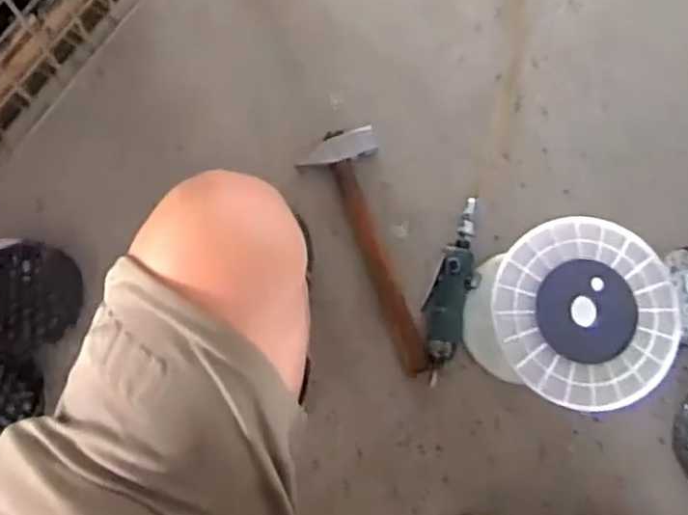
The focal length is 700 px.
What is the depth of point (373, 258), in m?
0.926
